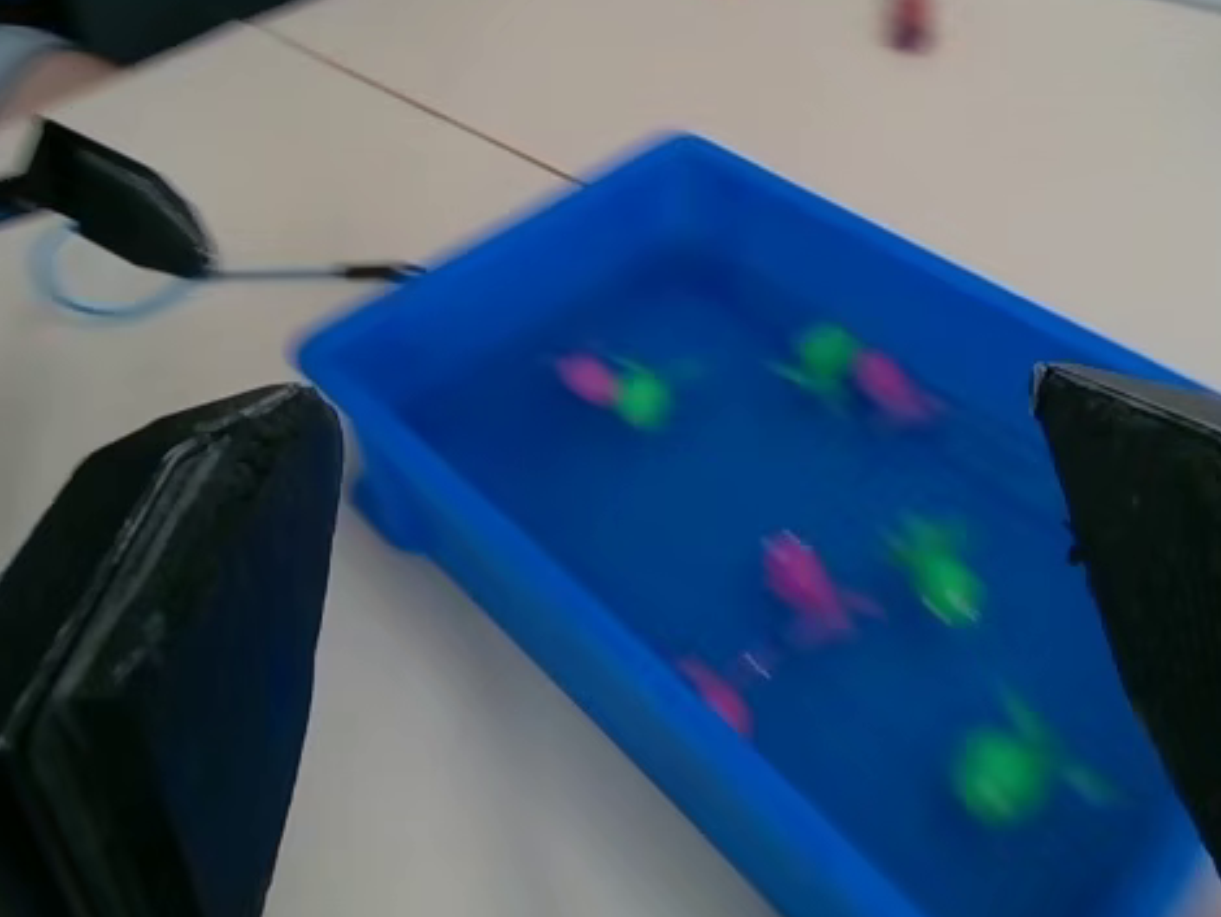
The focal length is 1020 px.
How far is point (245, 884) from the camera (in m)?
0.070
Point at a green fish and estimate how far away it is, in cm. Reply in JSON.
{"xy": [926, 546], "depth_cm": 32.3}
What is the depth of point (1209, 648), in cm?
7.3
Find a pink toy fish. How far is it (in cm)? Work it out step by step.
Position in the image: (798, 577)
Opposite edges: (793, 533), (844, 635)
Apparent size = √((844 − 793)² + (635 − 533)²) = 114 px
True size ≈ 3.6 cm
Depth = focal length × true size / apparent size = 1020 × 3.6 / 114 = 32.2 cm
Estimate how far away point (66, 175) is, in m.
0.288
